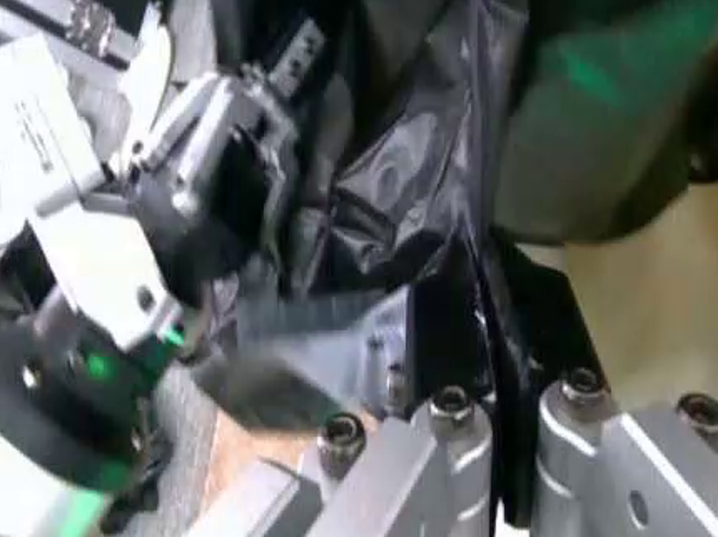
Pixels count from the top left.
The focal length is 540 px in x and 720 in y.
the spot at (32,366) depth (m) = 0.212
the spot at (34,204) z distance from camera (m) = 0.214
depth to the spot at (75,327) (m) = 0.217
measured depth of the spot at (77,456) (m) = 0.211
